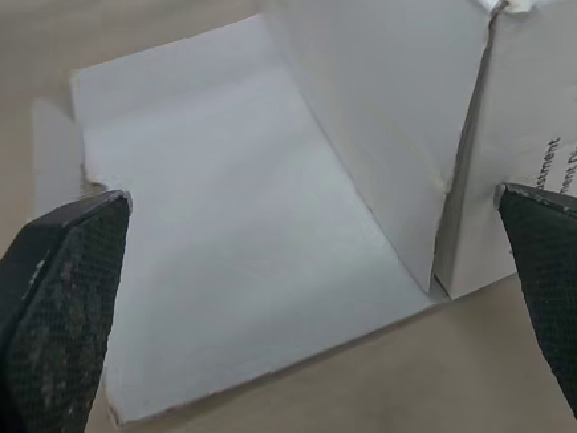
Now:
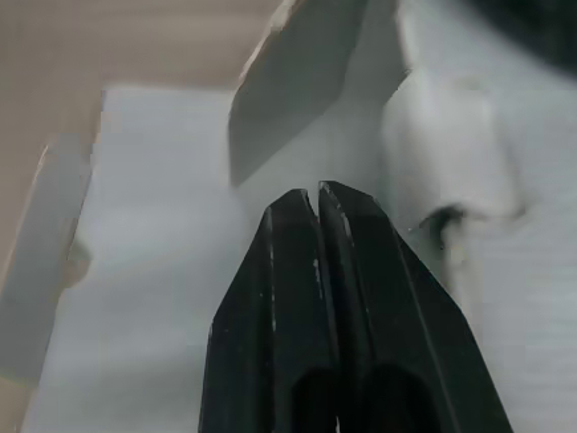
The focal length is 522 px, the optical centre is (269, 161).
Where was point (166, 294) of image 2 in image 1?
[174, 145]
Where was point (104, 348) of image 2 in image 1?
[133, 193]
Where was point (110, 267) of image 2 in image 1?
[123, 144]
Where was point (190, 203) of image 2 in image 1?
[176, 87]
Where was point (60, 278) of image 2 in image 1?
[84, 164]
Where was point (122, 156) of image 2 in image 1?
[112, 78]
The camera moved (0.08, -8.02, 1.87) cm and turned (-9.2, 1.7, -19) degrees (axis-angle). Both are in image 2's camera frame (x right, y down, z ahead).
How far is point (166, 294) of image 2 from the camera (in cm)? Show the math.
Same point in image 1: (174, 145)
Lens distortion: small
Without the rotation = (174, 145) rotated by (9.2, -1.7, 19) degrees = (181, 27)
Shift in y = 27 - 294 = -267 px
Pixels from centre = 27 - 161 = -134 px
Depth = (focal length * move down - pixels from centre * move ahead) / shift = (522 * (-8.02) - (-134) * 1.87) / (-267) = (-4186.44 - (-250.58)) / (-267) = -3935.86 / (-267) = 14.7 cm
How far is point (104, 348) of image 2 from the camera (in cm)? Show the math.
Same point in image 1: (133, 193)
Lens distortion: small
Without the rotation = (133, 193) rotated by (9.2, -1.7, 19) degrees = (126, 61)
Shift in y = 61 - 348 = -287 px
Pixels from centre = 61 - 161 = -100 px
Depth = (focal length * move down - pixels from centre * move ahead) / shift = (522 * (-8.02) - (-100) * 1.87) / (-287) = (-4186.44 - (-187)) / (-287) = -3999.44 / (-287) = 13.9 cm
